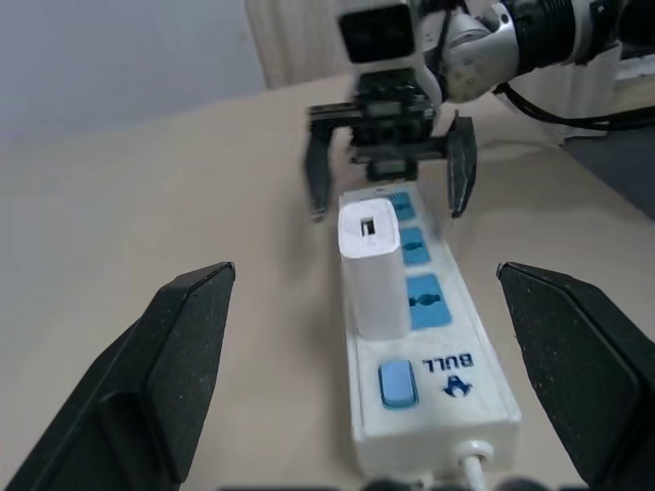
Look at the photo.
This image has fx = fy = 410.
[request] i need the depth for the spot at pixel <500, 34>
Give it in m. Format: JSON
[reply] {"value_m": 0.280}
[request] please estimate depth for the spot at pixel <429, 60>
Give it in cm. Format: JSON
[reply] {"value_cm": 28.6}
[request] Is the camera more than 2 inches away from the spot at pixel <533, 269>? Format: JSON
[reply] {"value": true}
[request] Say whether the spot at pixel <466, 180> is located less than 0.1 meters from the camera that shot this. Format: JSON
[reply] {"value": false}
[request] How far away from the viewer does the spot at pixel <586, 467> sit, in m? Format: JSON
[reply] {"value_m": 0.070}
